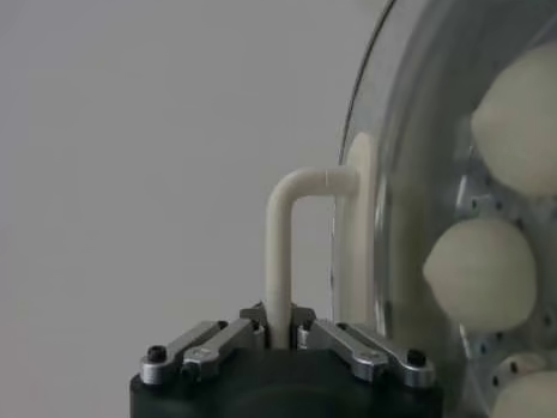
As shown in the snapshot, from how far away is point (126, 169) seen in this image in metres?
0.497

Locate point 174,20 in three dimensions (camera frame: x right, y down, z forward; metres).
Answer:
(-0.134, -0.241, 0.501)

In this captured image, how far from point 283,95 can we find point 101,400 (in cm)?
45.1

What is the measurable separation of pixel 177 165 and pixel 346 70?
0.822ft

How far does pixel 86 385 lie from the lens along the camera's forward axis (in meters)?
0.478

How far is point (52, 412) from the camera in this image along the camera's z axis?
472 millimetres

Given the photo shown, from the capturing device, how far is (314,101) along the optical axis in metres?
0.514

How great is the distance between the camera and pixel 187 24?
1.651ft

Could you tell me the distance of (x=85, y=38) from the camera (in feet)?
1.621

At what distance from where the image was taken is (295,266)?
0.514 m

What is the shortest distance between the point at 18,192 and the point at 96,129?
0.413 ft

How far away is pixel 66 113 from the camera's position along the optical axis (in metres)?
0.492

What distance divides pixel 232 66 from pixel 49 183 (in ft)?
0.912

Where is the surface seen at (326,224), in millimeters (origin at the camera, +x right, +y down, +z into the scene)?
(62, 21, 522)

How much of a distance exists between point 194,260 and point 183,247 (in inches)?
0.85

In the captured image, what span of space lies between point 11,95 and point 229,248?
341 mm

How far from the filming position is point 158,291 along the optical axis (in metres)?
0.492

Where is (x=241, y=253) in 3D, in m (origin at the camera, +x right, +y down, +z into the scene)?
(-0.048, 0.057, 0.504)
